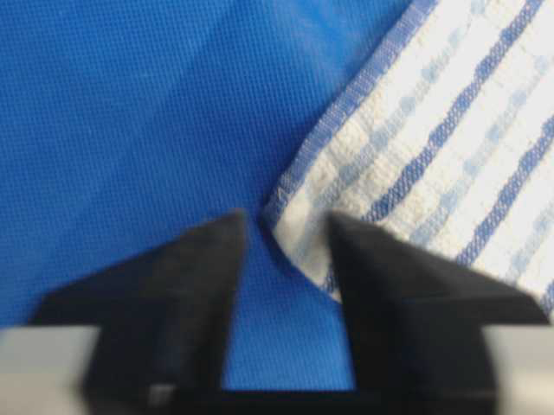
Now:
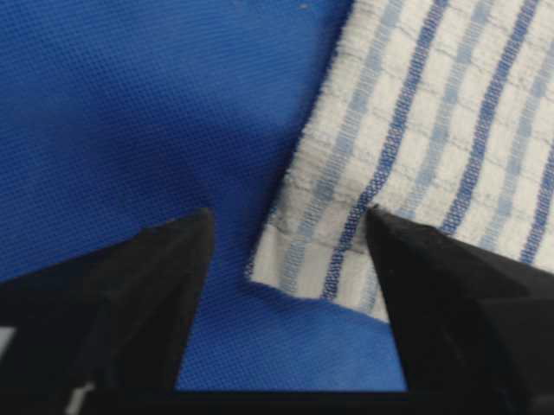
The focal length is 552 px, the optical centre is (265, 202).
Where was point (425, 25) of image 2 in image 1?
out of view
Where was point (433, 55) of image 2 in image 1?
out of view
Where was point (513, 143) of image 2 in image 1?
out of view
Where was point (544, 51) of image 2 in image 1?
out of view
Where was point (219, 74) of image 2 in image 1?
out of view
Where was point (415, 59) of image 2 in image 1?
out of view
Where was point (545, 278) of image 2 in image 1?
on the gripper
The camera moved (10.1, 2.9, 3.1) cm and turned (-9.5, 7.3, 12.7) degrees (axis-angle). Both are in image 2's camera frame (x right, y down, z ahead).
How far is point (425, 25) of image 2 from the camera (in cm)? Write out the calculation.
Match in image 1: out of view, so can't triangulate
Depth ≈ 16.3 cm
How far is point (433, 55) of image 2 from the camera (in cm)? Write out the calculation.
Match in image 1: out of view, so can't triangulate
Depth ≈ 16.5 cm
